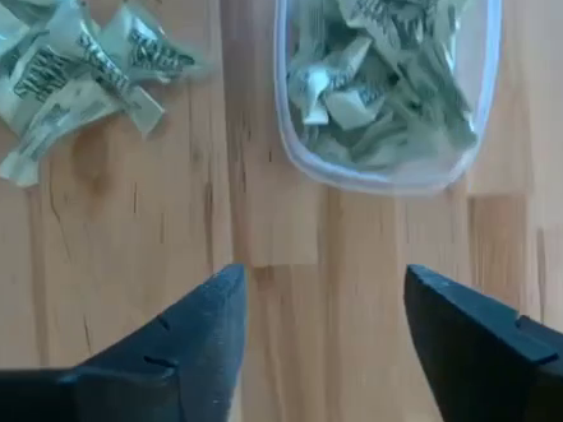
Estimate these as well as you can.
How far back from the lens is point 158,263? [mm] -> 204
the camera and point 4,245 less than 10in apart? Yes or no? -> Yes
